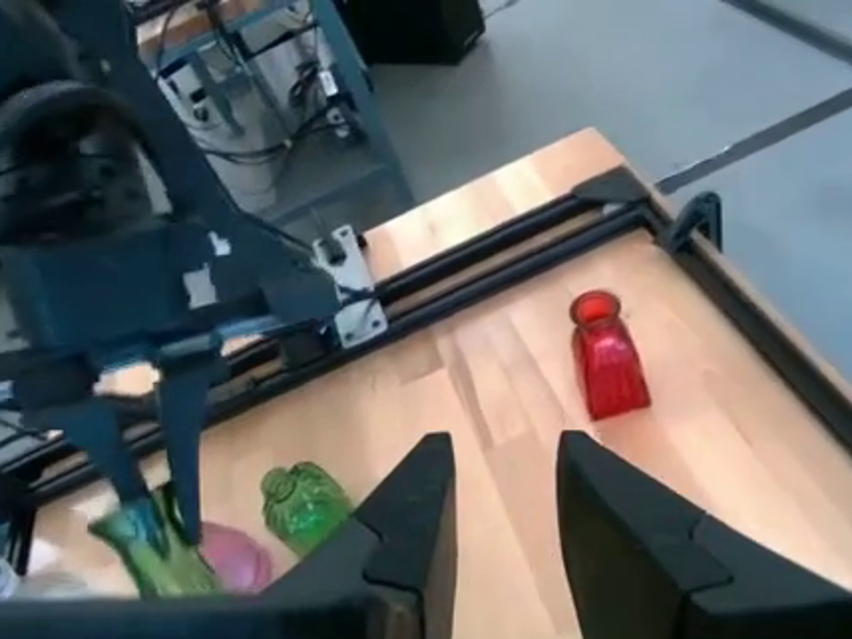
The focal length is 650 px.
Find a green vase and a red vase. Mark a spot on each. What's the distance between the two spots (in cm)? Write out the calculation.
Green vase: at (307, 508), depth ≈ 52.1 cm
Red vase: at (608, 361), depth ≈ 49.8 cm
Difference across the image ≈ 26.4 cm
Depth difference = 52.1 − 49.8 = 2.3 cm
Straight-line distance = √(difference across the image² + depth difference²) = √(26.4² + 2.3²) = 26.5 cm
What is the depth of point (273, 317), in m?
0.268
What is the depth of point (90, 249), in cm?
19.9
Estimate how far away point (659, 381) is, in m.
0.546
